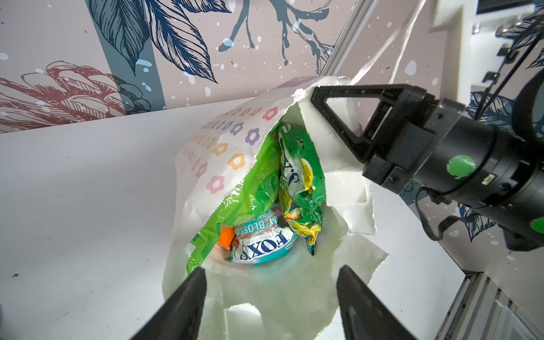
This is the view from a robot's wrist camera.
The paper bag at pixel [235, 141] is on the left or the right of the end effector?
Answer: left
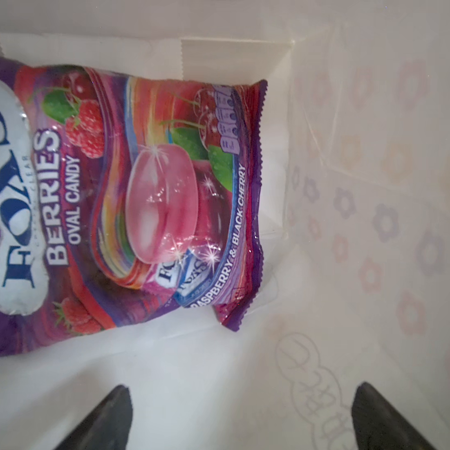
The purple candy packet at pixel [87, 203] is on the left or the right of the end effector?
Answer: left
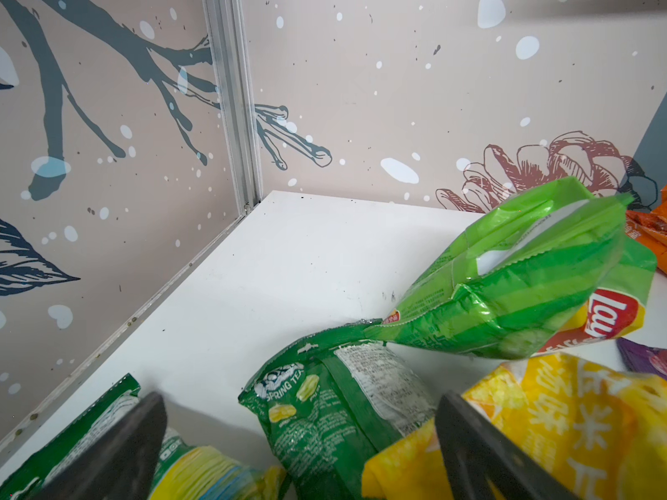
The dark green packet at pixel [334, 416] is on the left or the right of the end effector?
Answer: right
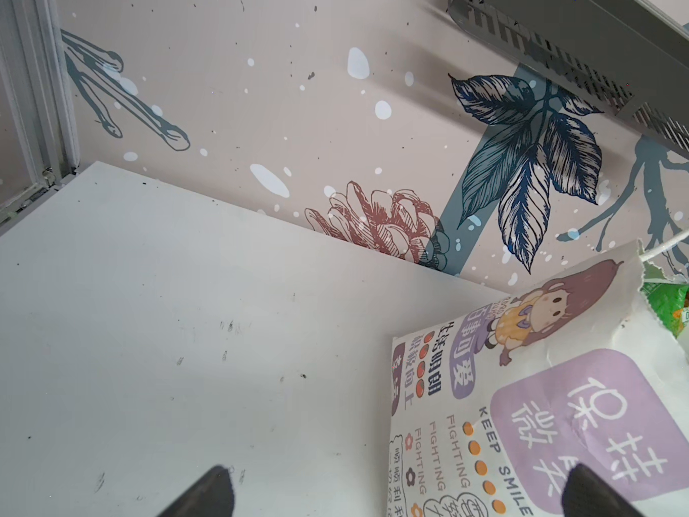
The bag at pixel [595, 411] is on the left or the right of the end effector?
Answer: right
